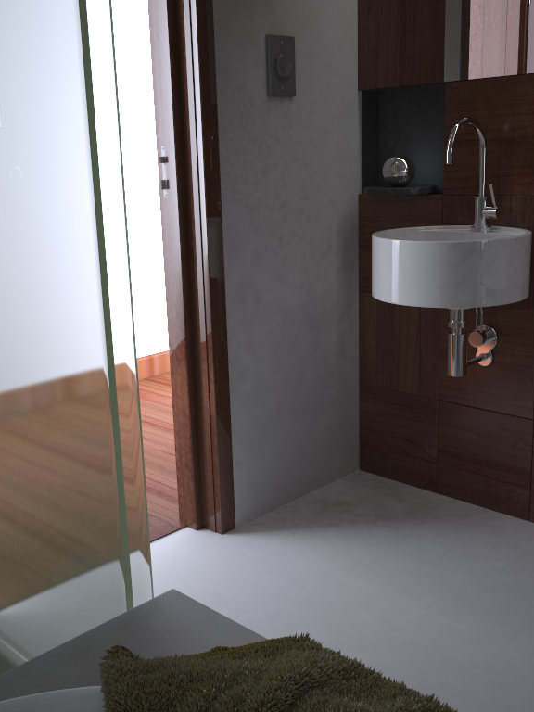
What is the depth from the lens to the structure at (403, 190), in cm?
254.3
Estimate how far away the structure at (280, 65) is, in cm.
232.0
